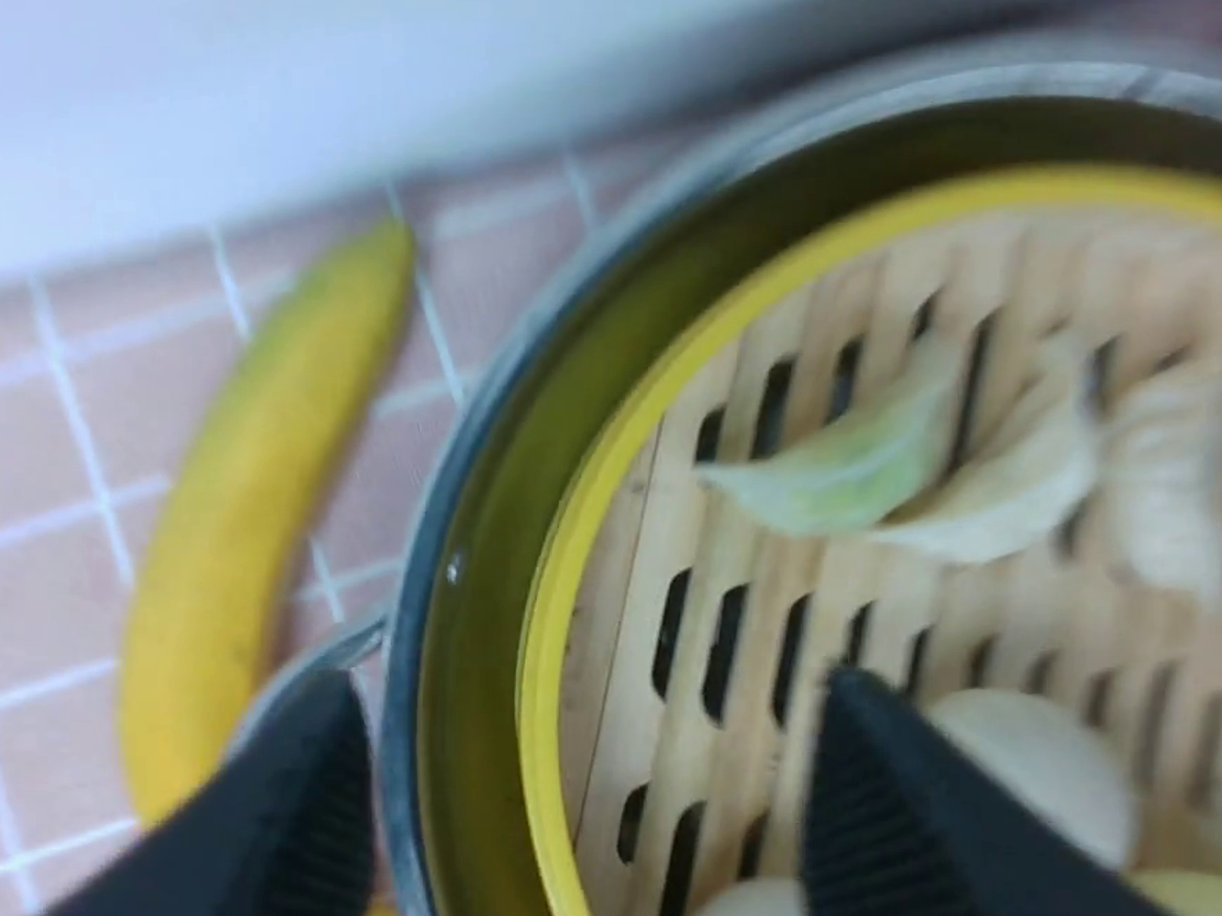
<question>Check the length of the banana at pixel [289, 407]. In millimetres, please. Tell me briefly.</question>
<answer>138 mm, roughly.</answer>
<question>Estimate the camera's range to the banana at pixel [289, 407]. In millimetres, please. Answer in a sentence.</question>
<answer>Its depth is about 282 mm.</answer>
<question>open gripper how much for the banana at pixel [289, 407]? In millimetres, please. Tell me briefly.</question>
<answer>31 mm or so.</answer>
